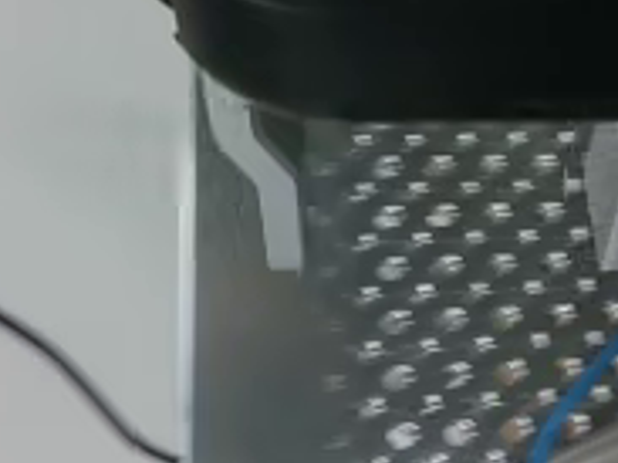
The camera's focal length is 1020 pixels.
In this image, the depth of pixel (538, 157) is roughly 38.6 cm.
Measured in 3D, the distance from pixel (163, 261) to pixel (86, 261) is 2.7 cm.
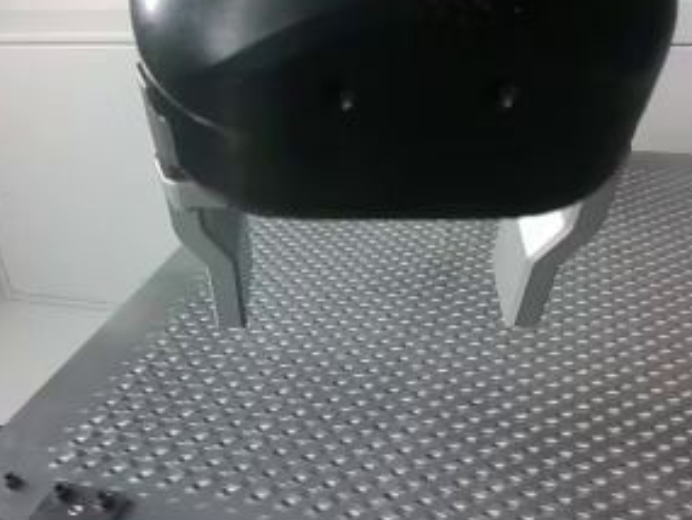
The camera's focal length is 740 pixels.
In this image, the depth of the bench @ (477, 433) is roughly 49.7 cm.
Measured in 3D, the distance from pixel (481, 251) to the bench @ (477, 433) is 26.4 cm.
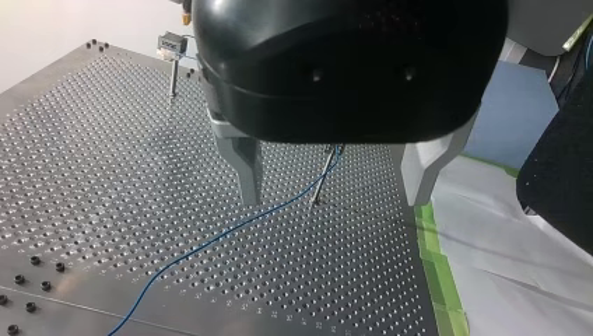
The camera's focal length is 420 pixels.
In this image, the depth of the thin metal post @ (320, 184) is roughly 74.5 cm.
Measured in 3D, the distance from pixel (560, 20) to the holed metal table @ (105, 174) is 140.8 cm.
